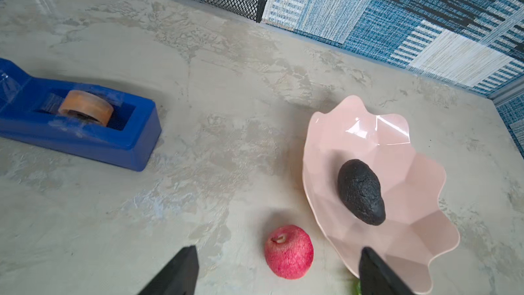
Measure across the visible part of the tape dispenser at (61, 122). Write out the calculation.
Real size ~ 7.3 cm
Opposite edges: (54, 150), (73, 81)
Apparent size = sqrt((73 - 54)**2 + (150 - 81)**2) = 72 px
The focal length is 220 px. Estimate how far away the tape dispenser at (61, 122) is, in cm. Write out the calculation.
Distance = focal length * real size / apparent size = 220 * 7.3 / 72 = 22.3 cm
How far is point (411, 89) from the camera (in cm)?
54.8
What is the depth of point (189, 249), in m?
0.09
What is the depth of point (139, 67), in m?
0.33
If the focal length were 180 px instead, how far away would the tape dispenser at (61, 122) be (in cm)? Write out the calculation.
Distance = focal length * real size / apparent size = 180 * 7.3 / 72 = 18.2 cm
